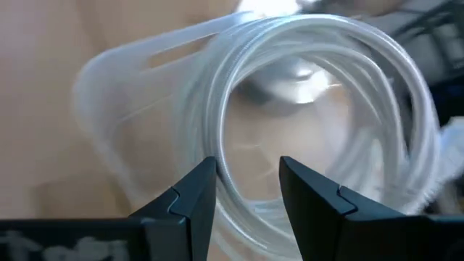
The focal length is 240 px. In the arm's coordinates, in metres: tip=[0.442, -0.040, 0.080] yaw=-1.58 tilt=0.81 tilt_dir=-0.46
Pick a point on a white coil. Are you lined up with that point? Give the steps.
White coil: at (239, 145)
Spot straight below the gripper: (194, 189)
Gap right in the picture ≈ 0.043 m
Gap up in the picture ≈ 0.042 m
Picture right, in the arm's axes = (cos(yaw), sin(yaw)) = (cos(-1.58), sin(-1.58)) = (-0.009, -1.000)
Picture up, in the arm's axes = (-sin(yaw), cos(yaw)) = (1.000, -0.009)
Move = gap right × picture right + gap up × picture up = 0.043 × (-0.009, -1.000) + 0.042 × (1.000, -0.009) = (0.042, -0.043) m
Goal = tip + move = (0.442, -0.040) + (0.042, -0.043) = (0.484, -0.083) m
Distance to move = √(0.042² + (-0.043)²) = 0.060 m
Lined up (within 0.02 m)? 0.060 ≥ 0.02, so no
